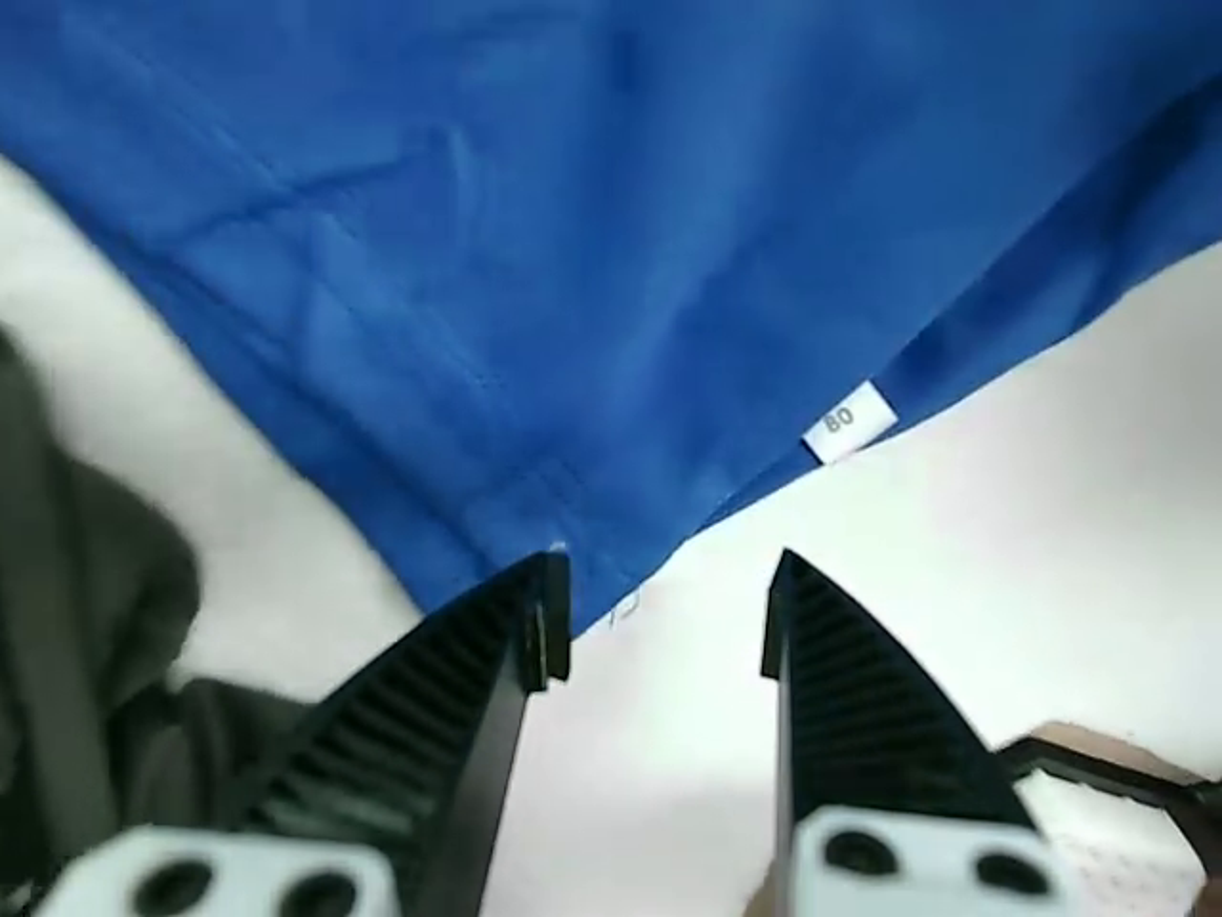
What's the camera depth reading for the small white label? Tell me briefly.

The range from the camera to the small white label is 6 inches.

